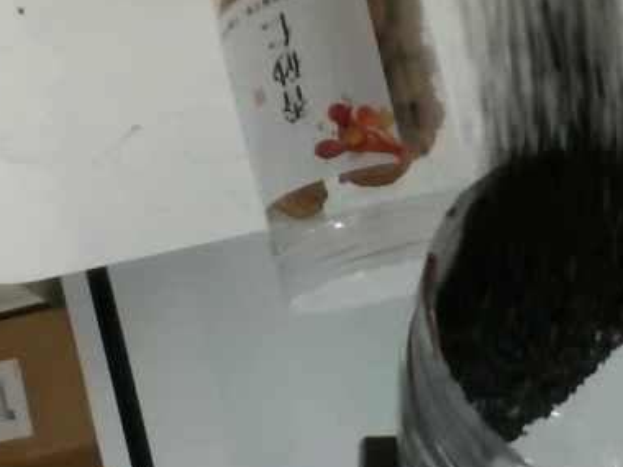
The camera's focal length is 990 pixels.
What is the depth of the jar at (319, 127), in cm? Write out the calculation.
Real size ≈ 6.0 cm
Endpoints: (249, 145), (445, 98)
Apparent size = √((445 - 249)² + (145 - 98)²) = 202 px
Distance = focal length × real size / apparent size = 990 × 6.0 / 202 = 29.4 cm
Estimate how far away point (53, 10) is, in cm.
33.4
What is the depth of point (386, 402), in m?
1.019
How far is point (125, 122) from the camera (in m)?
0.449
